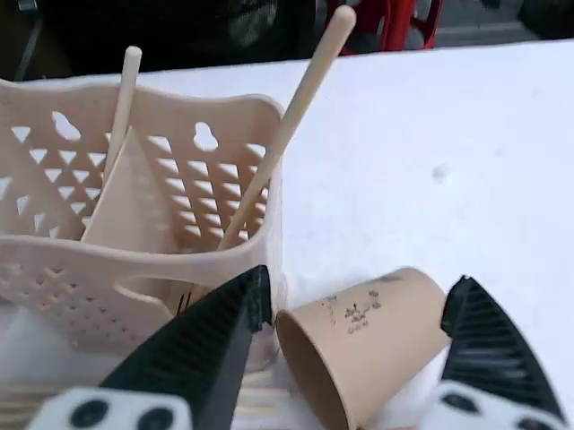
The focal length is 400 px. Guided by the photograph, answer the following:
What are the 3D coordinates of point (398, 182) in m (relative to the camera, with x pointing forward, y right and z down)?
(0.342, 0.088, -0.028)

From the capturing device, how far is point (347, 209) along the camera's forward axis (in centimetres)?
32.8

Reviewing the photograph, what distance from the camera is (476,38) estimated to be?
1432mm

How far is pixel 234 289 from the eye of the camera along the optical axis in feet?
0.391

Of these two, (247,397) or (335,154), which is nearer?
(247,397)

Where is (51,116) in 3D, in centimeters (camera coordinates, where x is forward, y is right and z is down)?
(19.3, -11.6, -4.7)

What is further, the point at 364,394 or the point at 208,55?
the point at 208,55

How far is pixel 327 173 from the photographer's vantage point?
347mm

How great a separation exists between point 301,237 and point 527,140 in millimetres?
226

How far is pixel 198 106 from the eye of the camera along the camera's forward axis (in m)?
0.183

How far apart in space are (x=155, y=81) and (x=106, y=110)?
0.776 feet

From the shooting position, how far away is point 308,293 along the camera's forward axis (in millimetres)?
292

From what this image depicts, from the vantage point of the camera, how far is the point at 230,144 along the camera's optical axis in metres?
0.199

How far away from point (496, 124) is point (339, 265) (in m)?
0.207

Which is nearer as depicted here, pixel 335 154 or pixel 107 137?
pixel 107 137

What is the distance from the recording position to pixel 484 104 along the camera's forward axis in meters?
0.387

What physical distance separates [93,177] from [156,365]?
17.4 cm

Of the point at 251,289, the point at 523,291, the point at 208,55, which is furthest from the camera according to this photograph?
the point at 208,55

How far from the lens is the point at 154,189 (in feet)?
0.803

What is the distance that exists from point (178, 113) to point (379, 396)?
6.80 inches

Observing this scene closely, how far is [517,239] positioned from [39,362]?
0.354m

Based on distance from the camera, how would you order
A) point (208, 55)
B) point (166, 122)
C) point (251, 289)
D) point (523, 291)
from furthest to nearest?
1. point (208, 55)
2. point (523, 291)
3. point (166, 122)
4. point (251, 289)

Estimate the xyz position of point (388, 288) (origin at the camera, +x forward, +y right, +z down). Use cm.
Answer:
(23.3, 5.4, 4.2)
